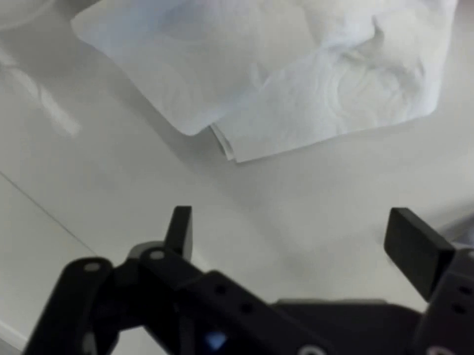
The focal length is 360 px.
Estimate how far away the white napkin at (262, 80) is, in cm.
22.3
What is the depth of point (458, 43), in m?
0.21
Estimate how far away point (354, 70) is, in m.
0.23
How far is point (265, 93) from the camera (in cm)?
24.2
